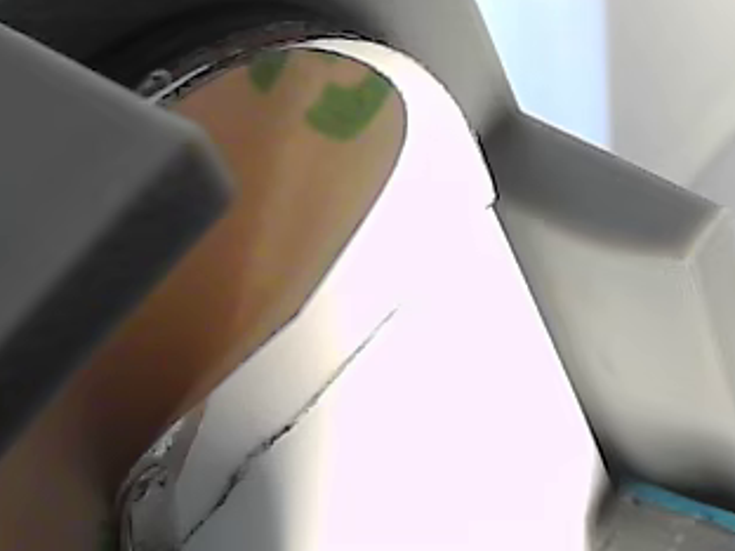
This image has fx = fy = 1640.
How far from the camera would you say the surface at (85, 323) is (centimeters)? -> 7.9
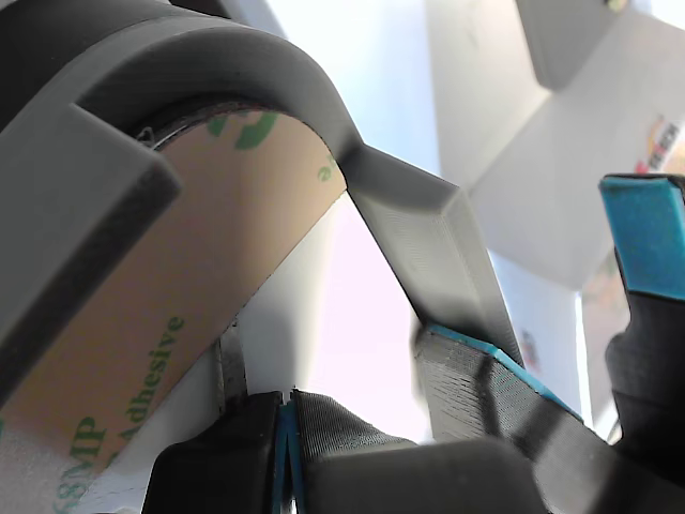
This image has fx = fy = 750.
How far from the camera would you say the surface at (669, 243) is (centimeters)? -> 15.2
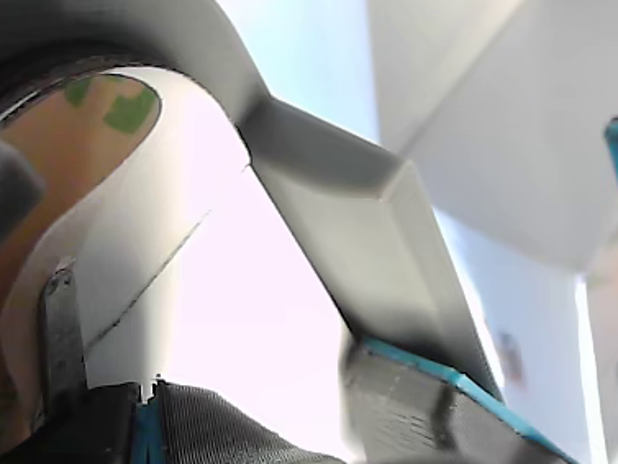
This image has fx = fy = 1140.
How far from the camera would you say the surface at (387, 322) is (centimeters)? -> 15.6
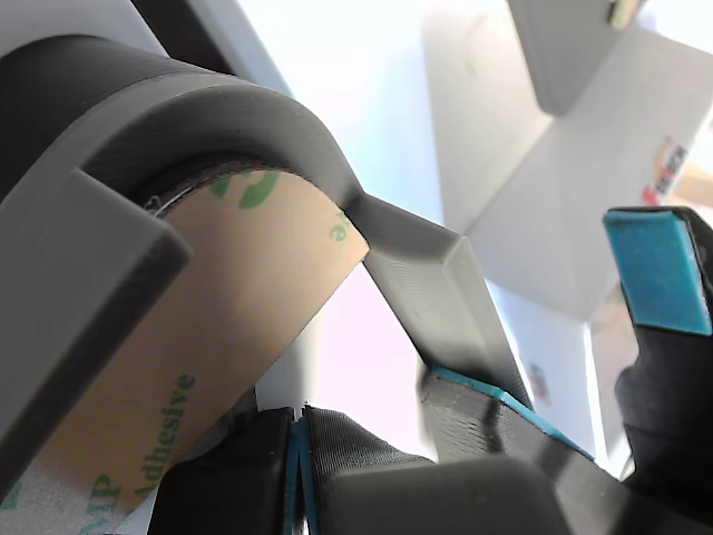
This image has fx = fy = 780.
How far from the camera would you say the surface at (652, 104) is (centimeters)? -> 35.0
